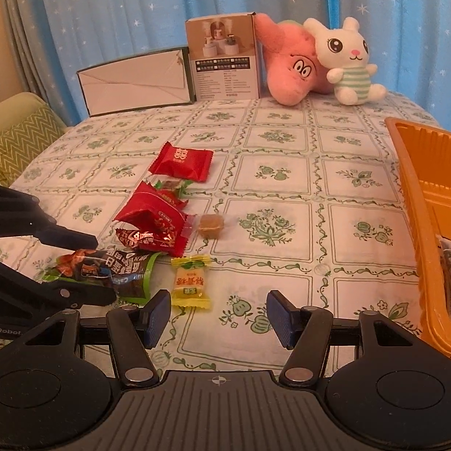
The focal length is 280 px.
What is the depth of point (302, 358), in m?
0.06
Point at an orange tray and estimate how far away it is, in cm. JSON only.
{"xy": [443, 201], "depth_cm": 22.9}
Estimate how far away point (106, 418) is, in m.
0.04
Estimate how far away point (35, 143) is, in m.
0.97
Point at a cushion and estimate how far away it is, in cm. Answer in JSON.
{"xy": [7, 151], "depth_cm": 88.5}
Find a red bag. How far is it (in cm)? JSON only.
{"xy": [181, 163], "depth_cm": 30.3}
